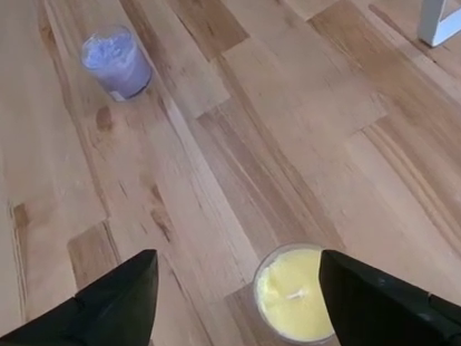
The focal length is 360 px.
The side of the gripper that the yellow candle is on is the right.
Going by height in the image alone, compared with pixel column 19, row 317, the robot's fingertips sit higher.
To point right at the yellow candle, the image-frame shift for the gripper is down.
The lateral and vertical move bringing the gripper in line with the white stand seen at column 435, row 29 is 14.3 centimeters to the right and 8.1 centimeters up.
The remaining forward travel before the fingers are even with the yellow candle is 6.7 centimeters.
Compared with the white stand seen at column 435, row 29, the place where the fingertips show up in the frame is lower.
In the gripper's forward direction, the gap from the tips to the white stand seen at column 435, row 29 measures 17.7 centimeters.
